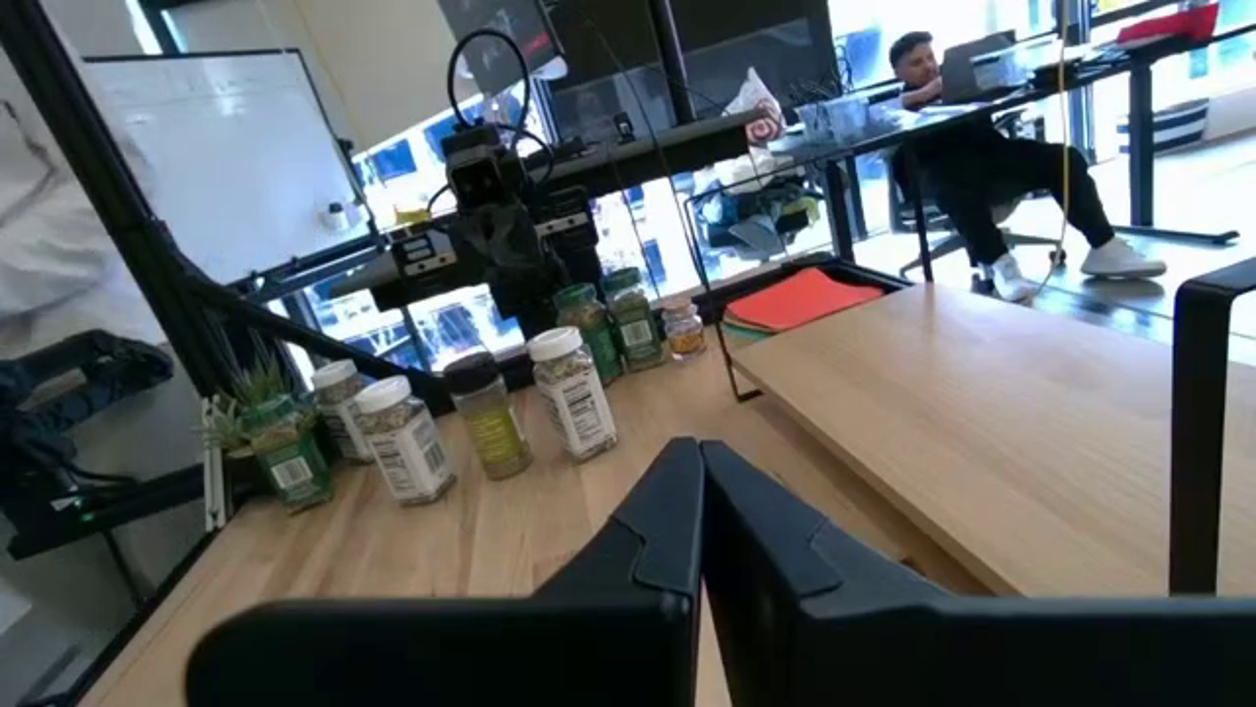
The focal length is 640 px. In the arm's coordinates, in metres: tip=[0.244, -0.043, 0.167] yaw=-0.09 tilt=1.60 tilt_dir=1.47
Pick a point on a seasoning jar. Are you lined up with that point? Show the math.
Seasoning jar: pixel (570, 385)
Where the gripper would land if it went straight down: below the image
Gap right in the image ≈ -0.100 m
Gap up in the image ≈ 0.386 m
Image right, in the arm's axes = (cos(yaw), sin(yaw)) = (cos(-0.09), sin(-0.09)) = (0.996, -0.090)
Image up, in the arm's axes = (-sin(yaw), cos(yaw)) = (0.090, 0.996)
Move = gap right · image right + gap up · image up = -0.100 · (0.996, -0.090) + 0.386 · (0.090, 0.996) = (-0.065, 0.393) m
Target = tip + move = (0.244, -0.043) + (-0.065, 0.393) = (0.179, 0.350) m
Distance to move = √((-0.065)² + 0.393²) = 0.398 m
Lined up (within 0.02 m)? 0.398 ≥ 0.02, so no
